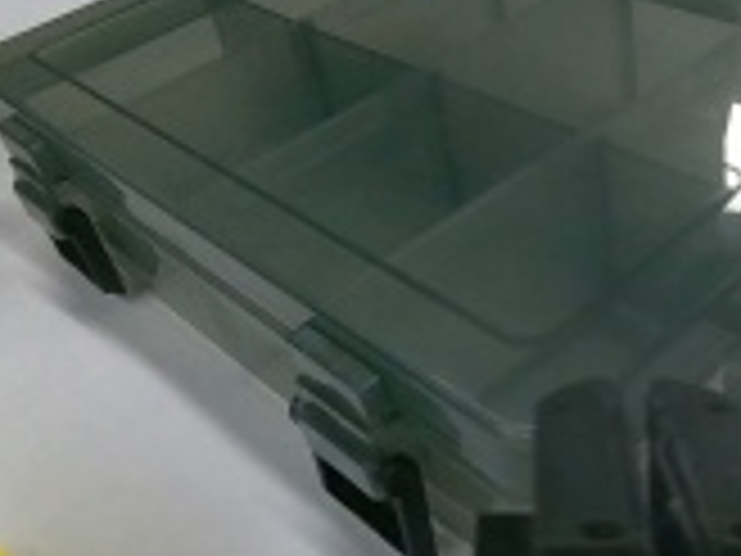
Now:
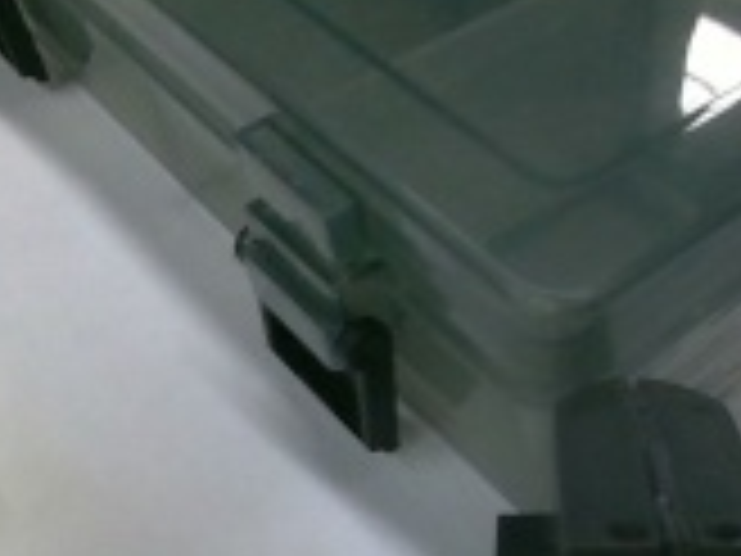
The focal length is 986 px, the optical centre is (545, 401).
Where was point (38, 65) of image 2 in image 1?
[116, 281]
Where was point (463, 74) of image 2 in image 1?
[455, 250]
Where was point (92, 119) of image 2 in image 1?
[165, 319]
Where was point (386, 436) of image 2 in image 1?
[425, 549]
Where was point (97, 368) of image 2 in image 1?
[188, 514]
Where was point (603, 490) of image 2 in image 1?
on the gripper
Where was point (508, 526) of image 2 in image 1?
on the gripper
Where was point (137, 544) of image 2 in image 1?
out of view
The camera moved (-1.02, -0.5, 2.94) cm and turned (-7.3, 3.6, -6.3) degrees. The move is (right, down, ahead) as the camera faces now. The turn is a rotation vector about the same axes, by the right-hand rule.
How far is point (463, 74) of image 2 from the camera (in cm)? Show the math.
Same point in image 1: (455, 250)
Lens distortion: small
Without the rotation = (455, 250) rotated by (7.3, -3.6, 6.3) degrees = (413, 104)
Shift in x = 413 − 463 = -50 px
Pixels from centre = 413 − 545 = -132 px
Depth = (focal length × move right − pixels from centre × move ahead) ÷ shift = (986 × (-1.02) − (-132) × 2.94) ÷ (-50) = (-1005.72 − (-388.08)) ÷ (-50) = -617.64 ÷ (-50) = 12.4 cm
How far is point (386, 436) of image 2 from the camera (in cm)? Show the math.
Same point in image 1: (425, 549)
Lens distortion: small
Without the rotation = (425, 549) rotated by (7.3, -3.6, 6.3) degrees = (354, 406)
Shift in x = 354 − 386 = -32 px
Pixels from centre = 354 − 545 = -191 px
Depth = (focal length × move right − pixels from centre × move ahead) ÷ shift = (986 × (-1.02) − (-191) × 2.94) ÷ (-32) = (-1005.72 − (-561.54)) ÷ (-32) = -444.18 ÷ (-32) = 13.9 cm
